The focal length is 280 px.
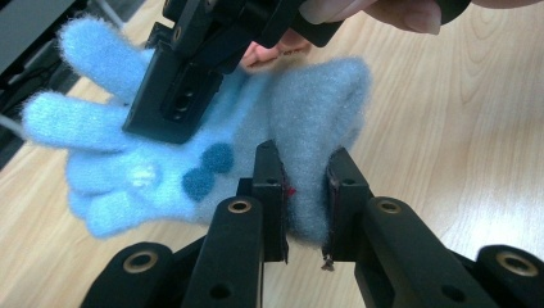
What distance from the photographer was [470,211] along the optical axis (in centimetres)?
19.4

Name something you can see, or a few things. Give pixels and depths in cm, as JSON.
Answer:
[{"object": "fluffy light-blue knitted glove", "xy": [193, 159], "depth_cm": 11.9}]

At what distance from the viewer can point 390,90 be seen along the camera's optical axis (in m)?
0.26

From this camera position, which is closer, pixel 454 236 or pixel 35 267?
pixel 454 236

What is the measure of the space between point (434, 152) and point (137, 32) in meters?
0.42

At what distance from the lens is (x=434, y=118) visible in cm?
23.2

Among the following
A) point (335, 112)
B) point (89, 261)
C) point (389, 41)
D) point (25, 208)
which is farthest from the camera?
point (25, 208)

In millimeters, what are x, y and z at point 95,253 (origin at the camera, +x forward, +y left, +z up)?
(259, 166, -93)

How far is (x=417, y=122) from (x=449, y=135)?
0.03 meters

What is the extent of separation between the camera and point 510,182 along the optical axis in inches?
7.69

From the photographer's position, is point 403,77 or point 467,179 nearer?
point 467,179

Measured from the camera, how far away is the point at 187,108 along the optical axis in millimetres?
102

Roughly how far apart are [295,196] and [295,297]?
0.15 m

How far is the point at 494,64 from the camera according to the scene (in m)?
0.24

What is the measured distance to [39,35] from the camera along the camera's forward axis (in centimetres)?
114.3

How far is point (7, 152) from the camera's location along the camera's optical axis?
1.36 m

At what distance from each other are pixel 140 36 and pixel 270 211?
1.410 ft

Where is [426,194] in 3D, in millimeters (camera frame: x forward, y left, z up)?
(206, -115, -30)
